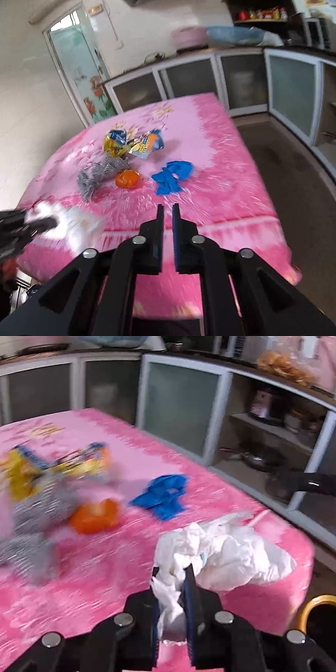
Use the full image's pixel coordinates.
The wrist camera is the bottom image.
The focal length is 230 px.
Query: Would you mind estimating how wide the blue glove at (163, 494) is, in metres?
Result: Maybe 0.074 m.
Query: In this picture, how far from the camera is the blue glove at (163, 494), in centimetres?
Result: Looks like 32.7 cm.
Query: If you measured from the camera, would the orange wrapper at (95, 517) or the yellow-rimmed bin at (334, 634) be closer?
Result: The orange wrapper is closer to the camera.
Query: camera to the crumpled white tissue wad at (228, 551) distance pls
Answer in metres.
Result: Roughly 0.132 m from the viewpoint.
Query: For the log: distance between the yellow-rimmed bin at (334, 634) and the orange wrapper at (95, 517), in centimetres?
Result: Around 77.9 cm.
